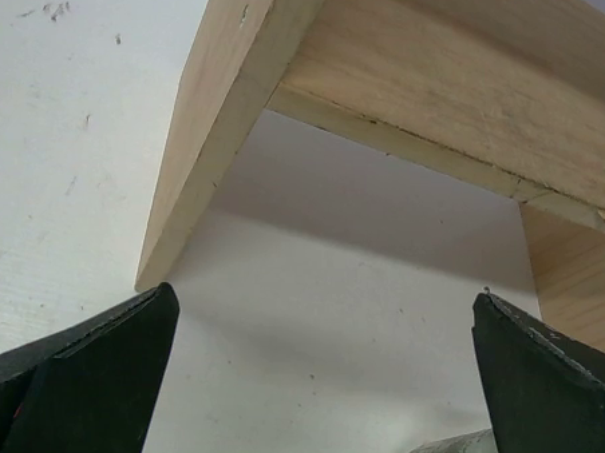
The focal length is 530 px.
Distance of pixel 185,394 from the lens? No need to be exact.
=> Maybe 33 centimeters.
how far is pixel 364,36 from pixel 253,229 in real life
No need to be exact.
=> They're about 21 centimeters apart.
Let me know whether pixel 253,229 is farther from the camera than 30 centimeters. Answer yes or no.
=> Yes
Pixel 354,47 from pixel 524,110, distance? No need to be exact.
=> Estimated: 10 centimeters.
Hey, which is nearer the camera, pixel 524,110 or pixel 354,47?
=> pixel 354,47
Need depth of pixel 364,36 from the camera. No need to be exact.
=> Approximately 22 centimeters.
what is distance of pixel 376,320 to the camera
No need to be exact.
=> I'd estimate 42 centimeters.
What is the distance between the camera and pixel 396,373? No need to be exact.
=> It's roughly 41 centimeters from the lens.
